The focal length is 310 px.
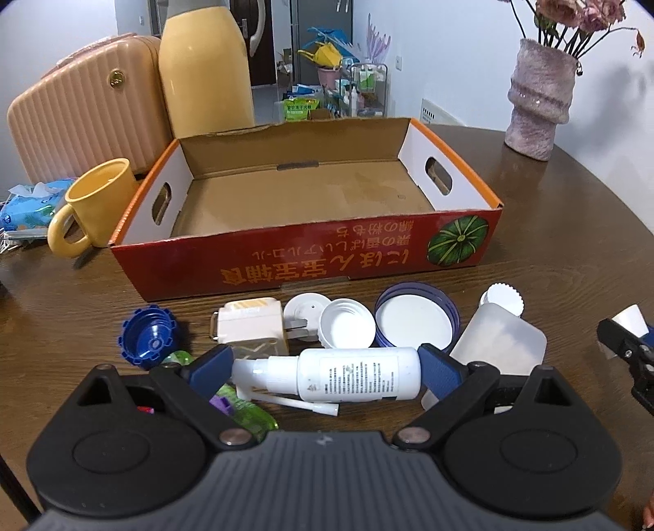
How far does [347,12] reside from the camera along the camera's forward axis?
6.663 feet

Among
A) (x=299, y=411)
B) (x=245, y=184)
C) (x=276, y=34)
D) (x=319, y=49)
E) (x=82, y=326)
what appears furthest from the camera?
(x=276, y=34)

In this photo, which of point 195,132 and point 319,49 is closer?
point 195,132

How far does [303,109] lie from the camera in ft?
7.81

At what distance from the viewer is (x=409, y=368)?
5.21 inches

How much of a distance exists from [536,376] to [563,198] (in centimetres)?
47.0

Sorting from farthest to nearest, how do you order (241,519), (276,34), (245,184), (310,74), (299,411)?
(276,34), (310,74), (245,184), (299,411), (241,519)

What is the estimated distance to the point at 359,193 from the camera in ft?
1.18

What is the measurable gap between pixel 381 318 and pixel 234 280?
122mm

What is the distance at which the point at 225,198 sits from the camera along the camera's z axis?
14.22 inches

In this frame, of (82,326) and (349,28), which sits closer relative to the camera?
(82,326)

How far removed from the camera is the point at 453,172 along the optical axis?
0.29 metres

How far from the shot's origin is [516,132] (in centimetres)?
47.9

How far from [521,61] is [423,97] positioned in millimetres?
1073

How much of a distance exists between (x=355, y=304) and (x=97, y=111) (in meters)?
0.46

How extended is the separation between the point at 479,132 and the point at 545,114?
17.1cm

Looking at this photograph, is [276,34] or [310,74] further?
[276,34]

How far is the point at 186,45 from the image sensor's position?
0.984 feet

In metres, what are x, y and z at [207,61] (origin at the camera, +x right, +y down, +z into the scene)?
(-0.163, -0.293, 0.325)

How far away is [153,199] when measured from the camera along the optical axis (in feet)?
0.90

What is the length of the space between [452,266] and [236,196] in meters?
0.27

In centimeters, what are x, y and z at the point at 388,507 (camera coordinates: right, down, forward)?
(1.0, 3.9, 3.9)

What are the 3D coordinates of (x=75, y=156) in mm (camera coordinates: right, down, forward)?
(-412, -191, 349)
